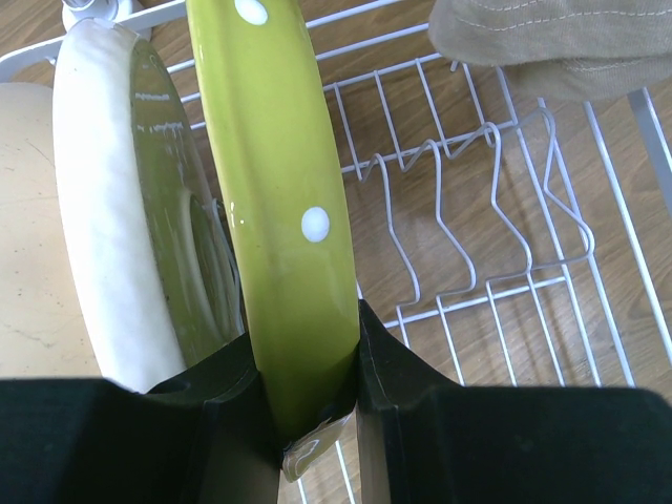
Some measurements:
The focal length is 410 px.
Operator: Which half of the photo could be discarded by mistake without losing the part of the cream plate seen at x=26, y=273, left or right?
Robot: Right
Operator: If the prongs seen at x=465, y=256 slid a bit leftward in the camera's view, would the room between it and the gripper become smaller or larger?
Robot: Smaller
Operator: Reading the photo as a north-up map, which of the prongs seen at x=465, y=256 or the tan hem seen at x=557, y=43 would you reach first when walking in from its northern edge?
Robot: The tan hem
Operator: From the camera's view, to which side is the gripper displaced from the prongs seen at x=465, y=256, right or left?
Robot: Left
